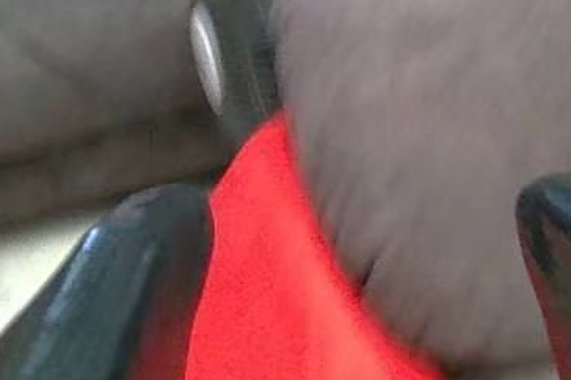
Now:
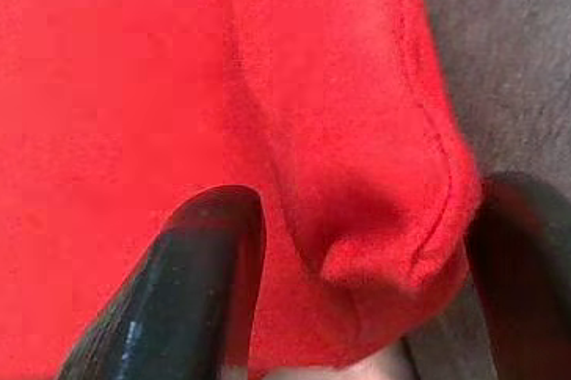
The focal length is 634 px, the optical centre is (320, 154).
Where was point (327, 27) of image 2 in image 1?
out of view
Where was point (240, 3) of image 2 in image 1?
out of view
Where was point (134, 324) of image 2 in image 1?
on the gripper
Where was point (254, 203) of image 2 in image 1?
on the gripper
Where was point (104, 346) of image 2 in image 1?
on the gripper
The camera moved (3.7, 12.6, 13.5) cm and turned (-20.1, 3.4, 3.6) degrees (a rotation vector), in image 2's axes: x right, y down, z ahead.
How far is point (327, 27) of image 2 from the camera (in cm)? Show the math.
Match in image 1: out of view, so can't triangulate
Depth by eye ≈ 11.0 cm
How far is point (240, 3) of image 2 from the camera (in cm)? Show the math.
Match in image 1: out of view, so can't triangulate
Depth by eye ≈ 13.2 cm
